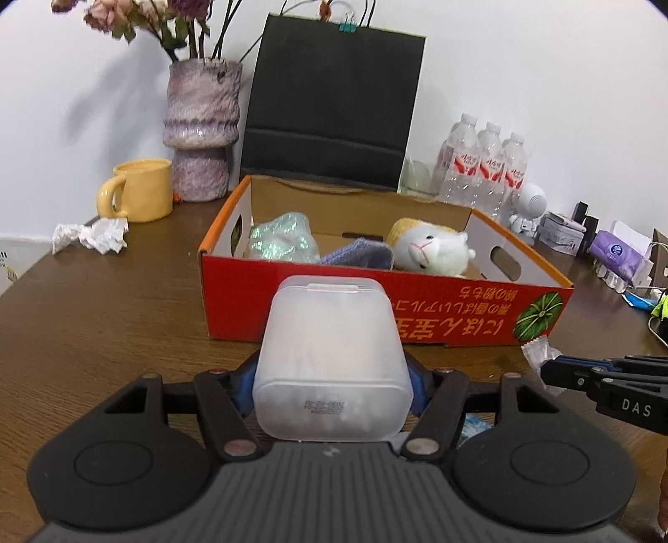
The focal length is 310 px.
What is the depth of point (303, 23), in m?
0.360
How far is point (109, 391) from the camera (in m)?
0.156
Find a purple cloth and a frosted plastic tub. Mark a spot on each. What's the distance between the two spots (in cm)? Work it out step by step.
Purple cloth: at (359, 255), depth ≈ 20.1 cm
Frosted plastic tub: at (332, 359), depth ≈ 11.2 cm
Offset across the image ≈ 4.8 cm
Depth offset = 20.1 - 11.2 = 8.9 cm
Straight-line distance = √(offset across the image² + depth offset²) = √(4.8² + 8.9²) = 10.1 cm
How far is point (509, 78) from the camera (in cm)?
48.7
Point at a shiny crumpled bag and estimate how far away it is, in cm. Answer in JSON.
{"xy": [282, 238], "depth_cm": 26.7}
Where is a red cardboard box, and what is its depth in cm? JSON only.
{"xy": [236, 303], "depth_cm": 20.1}
